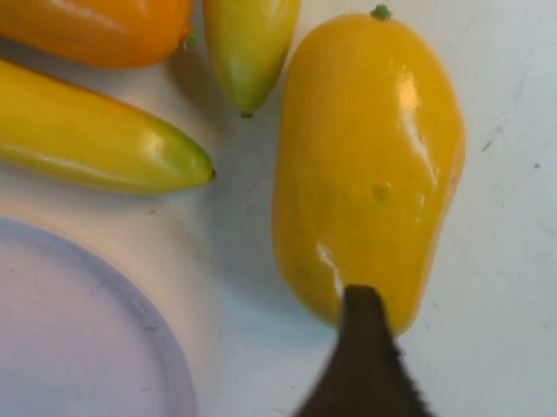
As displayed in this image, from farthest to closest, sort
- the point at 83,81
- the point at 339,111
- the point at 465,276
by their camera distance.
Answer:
the point at 465,276, the point at 83,81, the point at 339,111

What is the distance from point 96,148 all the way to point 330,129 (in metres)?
0.081

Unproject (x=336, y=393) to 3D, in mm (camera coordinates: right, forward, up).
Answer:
(8, 70, -24)

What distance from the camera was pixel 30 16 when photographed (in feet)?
0.506

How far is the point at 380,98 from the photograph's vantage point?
0.154 m

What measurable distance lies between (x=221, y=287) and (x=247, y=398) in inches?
2.17

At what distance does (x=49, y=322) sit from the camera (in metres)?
0.223

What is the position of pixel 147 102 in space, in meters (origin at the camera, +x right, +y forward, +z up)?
(-0.049, 0.203, 0.044)

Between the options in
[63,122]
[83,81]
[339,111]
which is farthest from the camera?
[83,81]

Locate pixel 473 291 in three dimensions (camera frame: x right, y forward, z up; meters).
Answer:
(0.086, 0.229, -0.033)

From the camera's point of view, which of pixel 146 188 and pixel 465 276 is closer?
pixel 146 188

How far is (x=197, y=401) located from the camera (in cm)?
23.7

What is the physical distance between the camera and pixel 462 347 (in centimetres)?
23.6

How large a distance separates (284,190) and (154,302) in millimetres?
89

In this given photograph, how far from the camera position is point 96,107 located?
0.181 m

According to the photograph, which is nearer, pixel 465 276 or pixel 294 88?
pixel 294 88

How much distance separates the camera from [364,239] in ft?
0.514

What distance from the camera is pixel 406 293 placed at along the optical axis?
16.3 centimetres

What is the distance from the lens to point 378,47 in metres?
0.157

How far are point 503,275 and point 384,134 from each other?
111 mm

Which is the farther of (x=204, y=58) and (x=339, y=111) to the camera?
(x=204, y=58)

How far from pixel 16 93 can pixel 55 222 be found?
59 mm

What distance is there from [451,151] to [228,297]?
113 mm
